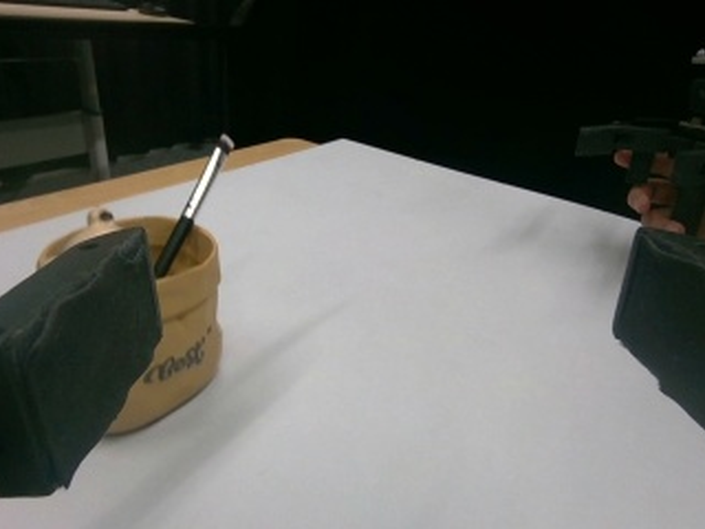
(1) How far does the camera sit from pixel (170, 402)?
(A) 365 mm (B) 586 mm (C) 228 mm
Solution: C
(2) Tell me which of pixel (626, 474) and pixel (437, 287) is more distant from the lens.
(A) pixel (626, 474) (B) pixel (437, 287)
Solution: B
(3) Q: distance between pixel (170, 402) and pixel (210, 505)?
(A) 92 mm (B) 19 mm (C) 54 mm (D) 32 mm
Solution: C
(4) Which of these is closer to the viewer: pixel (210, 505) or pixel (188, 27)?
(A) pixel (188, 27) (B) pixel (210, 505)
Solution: B
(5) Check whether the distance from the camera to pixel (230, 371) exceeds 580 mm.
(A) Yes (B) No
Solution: B
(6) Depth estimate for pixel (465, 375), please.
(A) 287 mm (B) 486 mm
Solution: A
